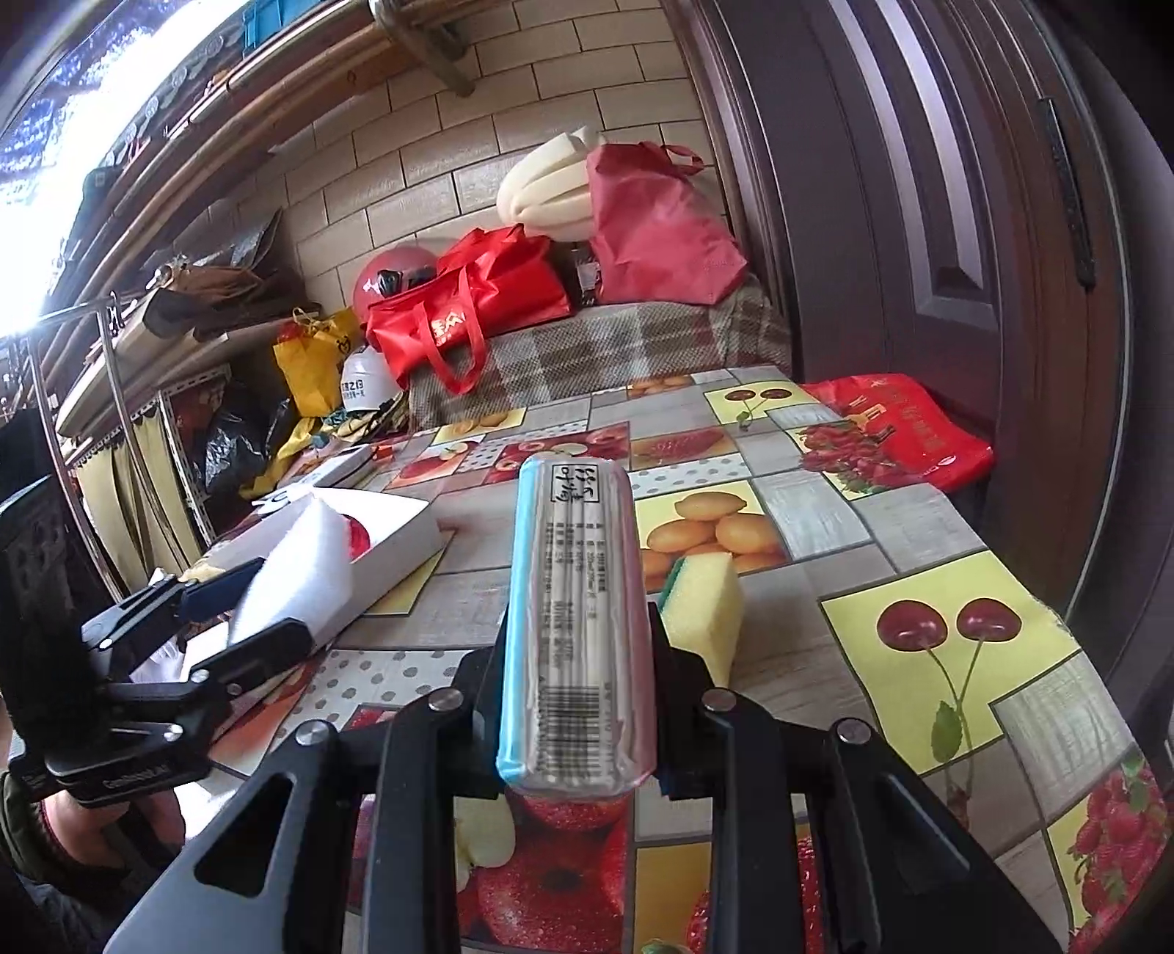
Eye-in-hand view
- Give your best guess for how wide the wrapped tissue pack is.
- 0.027 m
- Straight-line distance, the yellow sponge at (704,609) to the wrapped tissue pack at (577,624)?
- 0.117 m
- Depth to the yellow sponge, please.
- 0.182 m
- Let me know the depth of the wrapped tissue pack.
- 0.080 m
